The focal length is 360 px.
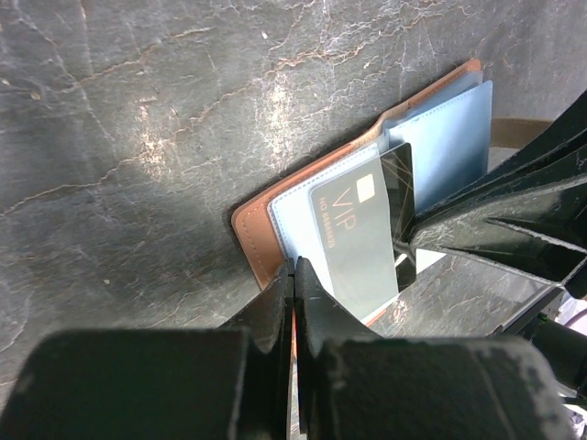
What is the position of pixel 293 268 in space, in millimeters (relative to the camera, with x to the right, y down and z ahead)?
(-2, 18, 136)

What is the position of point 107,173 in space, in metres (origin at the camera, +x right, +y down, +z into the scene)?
(-0.054, -0.013, 0.100)

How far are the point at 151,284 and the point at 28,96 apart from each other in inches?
2.48

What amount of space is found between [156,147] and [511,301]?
40.0cm

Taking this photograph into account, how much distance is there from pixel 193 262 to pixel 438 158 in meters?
0.13

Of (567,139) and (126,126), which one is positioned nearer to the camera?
(126,126)

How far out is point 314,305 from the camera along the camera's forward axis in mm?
94

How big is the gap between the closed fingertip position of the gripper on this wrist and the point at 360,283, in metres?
0.04

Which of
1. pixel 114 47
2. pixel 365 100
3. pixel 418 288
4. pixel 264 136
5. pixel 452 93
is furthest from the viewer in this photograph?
pixel 418 288

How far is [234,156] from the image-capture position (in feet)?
0.40

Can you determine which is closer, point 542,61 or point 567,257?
point 567,257

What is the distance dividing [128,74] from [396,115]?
0.11 m

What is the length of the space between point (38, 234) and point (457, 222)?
0.16 metres

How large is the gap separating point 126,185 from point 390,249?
124 millimetres

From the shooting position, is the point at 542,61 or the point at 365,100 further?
the point at 542,61

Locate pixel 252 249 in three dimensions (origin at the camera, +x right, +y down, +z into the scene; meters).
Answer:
(-0.018, 0.011, 0.138)

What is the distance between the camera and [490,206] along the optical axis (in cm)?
16.5

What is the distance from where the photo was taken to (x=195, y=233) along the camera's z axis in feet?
0.40

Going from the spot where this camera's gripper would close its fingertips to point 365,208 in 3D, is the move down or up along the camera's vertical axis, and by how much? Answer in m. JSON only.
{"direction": "up", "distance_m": 0.025}

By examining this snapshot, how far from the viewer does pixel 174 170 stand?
0.366 feet

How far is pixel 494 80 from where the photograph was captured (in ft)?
0.71

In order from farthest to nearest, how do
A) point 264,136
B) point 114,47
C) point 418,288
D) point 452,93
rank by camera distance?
point 418,288
point 452,93
point 264,136
point 114,47

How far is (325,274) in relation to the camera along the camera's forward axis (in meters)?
0.16

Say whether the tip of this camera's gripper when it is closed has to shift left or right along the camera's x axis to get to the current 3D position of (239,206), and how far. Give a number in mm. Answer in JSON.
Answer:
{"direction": "left", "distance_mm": 19}

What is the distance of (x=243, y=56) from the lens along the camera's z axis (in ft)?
0.37

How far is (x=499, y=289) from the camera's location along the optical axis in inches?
13.58

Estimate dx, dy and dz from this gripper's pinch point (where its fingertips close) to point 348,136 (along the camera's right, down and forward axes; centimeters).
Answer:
(2.3, -5.6, 0.5)
